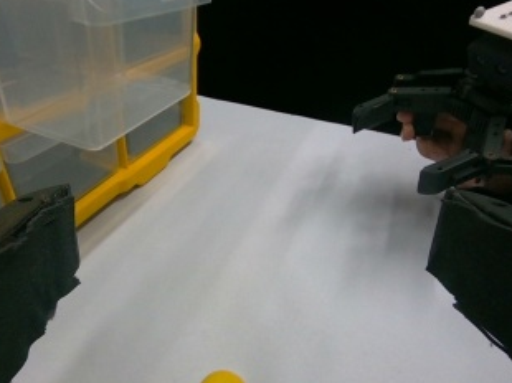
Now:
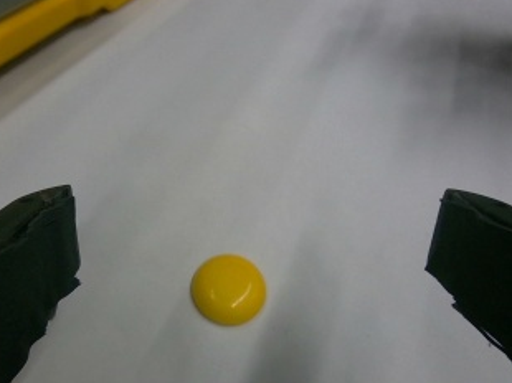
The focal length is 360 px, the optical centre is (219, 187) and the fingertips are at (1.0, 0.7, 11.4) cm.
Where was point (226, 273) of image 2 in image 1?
out of view
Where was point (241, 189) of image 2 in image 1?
[231, 320]
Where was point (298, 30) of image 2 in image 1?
[275, 191]
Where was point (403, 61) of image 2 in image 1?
[352, 213]
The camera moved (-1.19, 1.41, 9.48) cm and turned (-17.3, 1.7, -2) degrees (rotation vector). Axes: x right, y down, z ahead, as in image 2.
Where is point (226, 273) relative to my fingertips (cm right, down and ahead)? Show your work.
Match in image 1: out of view, so can't triangulate
Estimated depth ≈ 14.3 cm
Right of the camera = (x − centre x) × depth ÷ focal length = (226 − 219) × 14.3 ÷ 360 = 0.3 cm
Down from the camera = (y − centre y) × depth ÷ focal length = (273 − 187) × 14.3 ÷ 360 = 3.4 cm
From the fingertips = (right, down, depth) − fingertips = (0.3, 3.4, 14.3) − (1.0, 0.7, 11.4) = (-0.7, 2.7, 2.9) cm
Between the fingers? no
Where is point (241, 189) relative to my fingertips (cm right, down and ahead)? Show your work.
Match in image 1: (231, 320)
Lens distortion: small
Without the rotation = (231, 320) rotated by (17.3, -1.7, 2) degrees = (217, 206)
Parallax in x = 217 − 241 = -24 px
Pixels from centre = 217 − 219 = -2 px
Depth = (focal length × move right − pixels from centre × move ahead) ÷ parallax = (360 × (-1.19) − (-2) × 9.48) ÷ (-24) = (-428.4 − (-18.96)) ÷ (-24) = -409.44 ÷ (-24) = 17.1 cm
Right of the camera = (x − centre x) × depth ÷ focal length = (241 − 219) × 17.1 ÷ 360 = 1.0 cm
Down from the camera = (y − centre y) × depth ÷ focal length = (189 − 187) × 17.1 ÷ 360 = 0.1 cm
From the fingertips = (right, down, depth) − fingertips = (1.0, 0.1, 17.1) − (1.0, 0.7, 11.4) = (0.0, -0.6, 5.7) cm
Between the fingers? no
